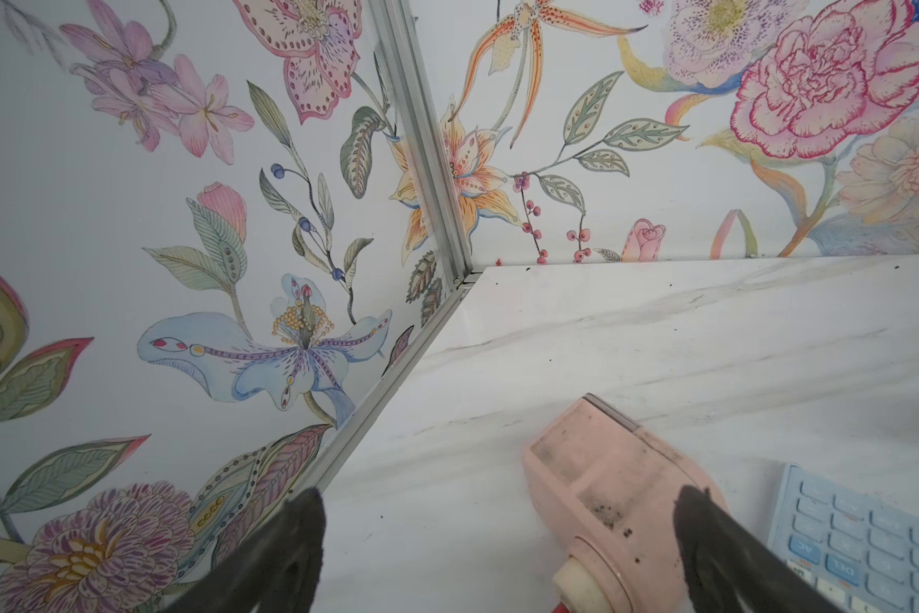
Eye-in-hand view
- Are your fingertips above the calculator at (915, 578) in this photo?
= yes
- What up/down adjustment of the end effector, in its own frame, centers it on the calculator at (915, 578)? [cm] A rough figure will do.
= down: 7
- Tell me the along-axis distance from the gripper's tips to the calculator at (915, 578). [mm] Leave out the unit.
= 21
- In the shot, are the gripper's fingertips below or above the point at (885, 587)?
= above
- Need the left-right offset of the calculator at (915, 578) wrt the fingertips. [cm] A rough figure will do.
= right: 17
